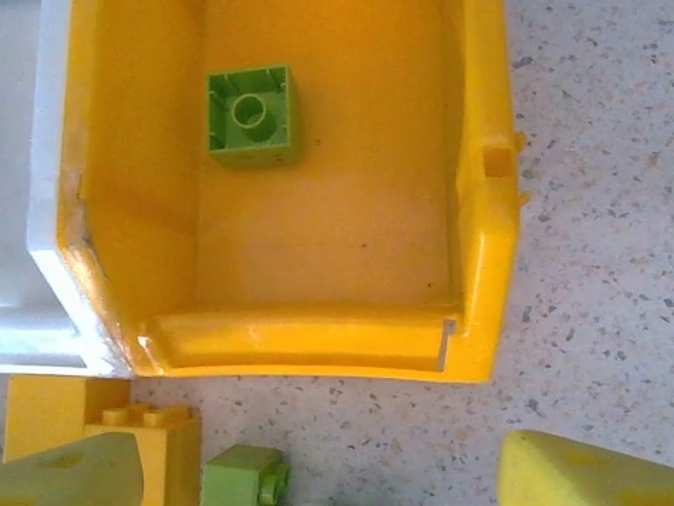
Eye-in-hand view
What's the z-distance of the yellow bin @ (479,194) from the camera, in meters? 0.136m
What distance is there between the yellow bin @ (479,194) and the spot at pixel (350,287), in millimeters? 86mm
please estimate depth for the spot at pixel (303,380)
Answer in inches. 8.4in
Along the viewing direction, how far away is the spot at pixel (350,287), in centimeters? 21.2cm
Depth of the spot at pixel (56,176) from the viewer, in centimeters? 15.3cm
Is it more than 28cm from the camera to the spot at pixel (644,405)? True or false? false
